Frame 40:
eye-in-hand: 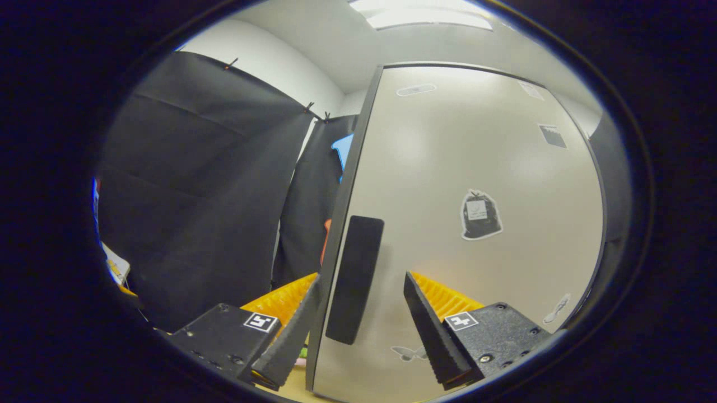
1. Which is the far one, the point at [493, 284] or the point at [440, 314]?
The point at [493, 284].
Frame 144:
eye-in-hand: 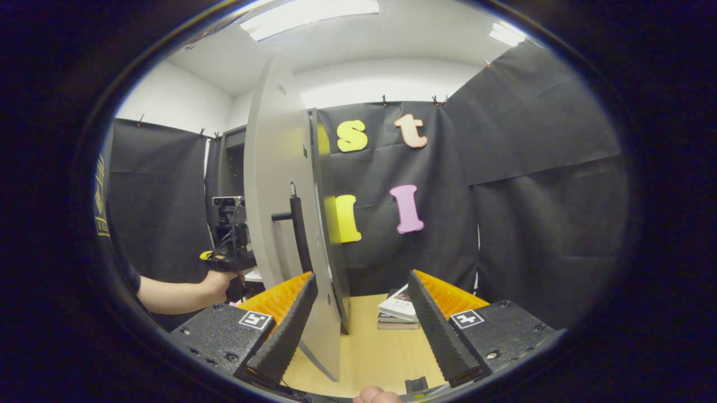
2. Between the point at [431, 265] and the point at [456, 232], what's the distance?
Roughly 24.4 cm.
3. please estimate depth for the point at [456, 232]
Roughly 86.9 cm.
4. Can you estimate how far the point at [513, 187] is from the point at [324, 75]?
Roughly 160.4 cm.
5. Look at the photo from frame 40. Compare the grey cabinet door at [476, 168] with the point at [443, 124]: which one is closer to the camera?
The grey cabinet door at [476, 168].
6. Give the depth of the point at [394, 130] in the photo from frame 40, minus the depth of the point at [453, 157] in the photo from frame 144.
-74.4 cm.
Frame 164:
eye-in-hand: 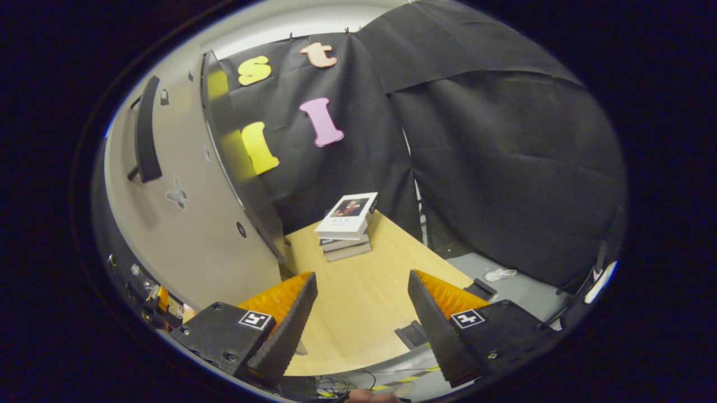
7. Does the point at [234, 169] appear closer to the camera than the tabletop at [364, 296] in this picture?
Yes.
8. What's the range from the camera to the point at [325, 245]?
Roughly 49.9 cm.
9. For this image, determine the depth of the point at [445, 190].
Roughly 84.6 cm.
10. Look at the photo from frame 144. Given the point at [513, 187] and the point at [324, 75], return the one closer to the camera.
The point at [513, 187].
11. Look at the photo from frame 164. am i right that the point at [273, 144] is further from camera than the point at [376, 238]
Yes.
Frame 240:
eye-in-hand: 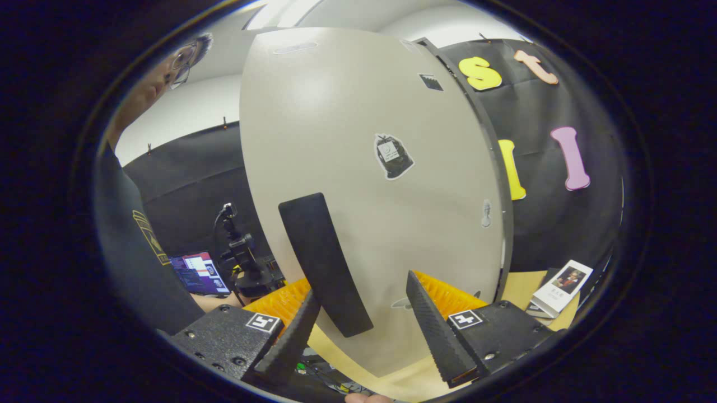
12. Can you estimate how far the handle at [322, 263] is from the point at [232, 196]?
Roughly 120.2 cm.
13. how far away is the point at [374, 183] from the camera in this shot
Roughly 15.7 cm.
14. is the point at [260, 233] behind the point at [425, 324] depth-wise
Yes.
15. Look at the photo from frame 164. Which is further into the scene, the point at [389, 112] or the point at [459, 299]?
The point at [389, 112].
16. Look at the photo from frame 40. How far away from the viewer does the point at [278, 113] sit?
Roughly 53.5 cm.
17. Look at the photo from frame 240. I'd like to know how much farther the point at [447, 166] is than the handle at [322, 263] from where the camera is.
Roughly 8.2 cm.
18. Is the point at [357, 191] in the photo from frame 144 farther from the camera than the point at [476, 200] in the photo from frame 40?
Yes.
